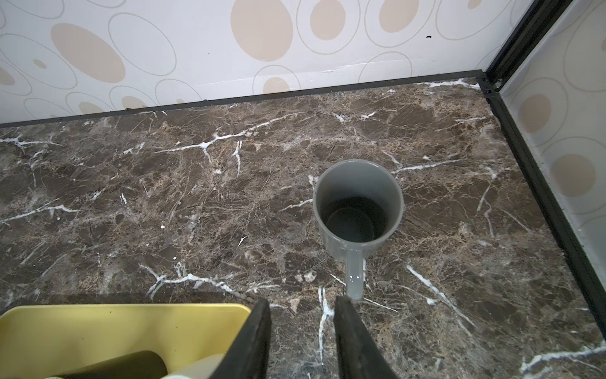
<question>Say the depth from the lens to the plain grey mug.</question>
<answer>27.4 centimetres</answer>
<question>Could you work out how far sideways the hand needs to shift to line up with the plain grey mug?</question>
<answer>right 7.6 centimetres</answer>
